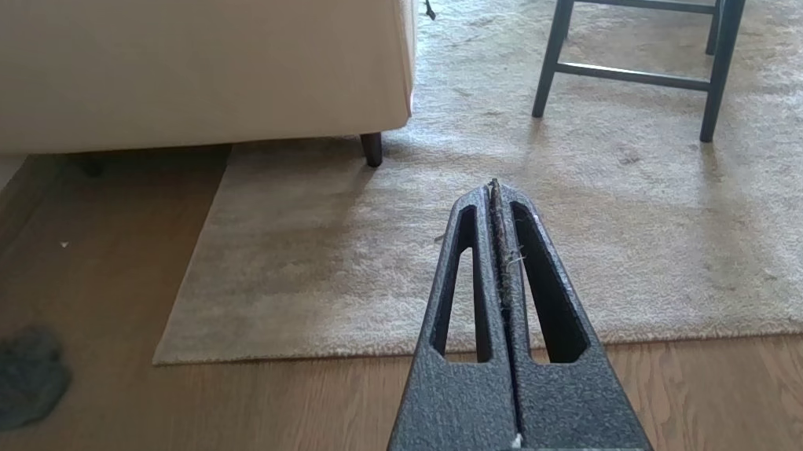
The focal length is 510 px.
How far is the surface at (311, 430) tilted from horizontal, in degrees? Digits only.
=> 0
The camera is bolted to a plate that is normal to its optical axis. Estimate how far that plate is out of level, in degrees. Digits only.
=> 41
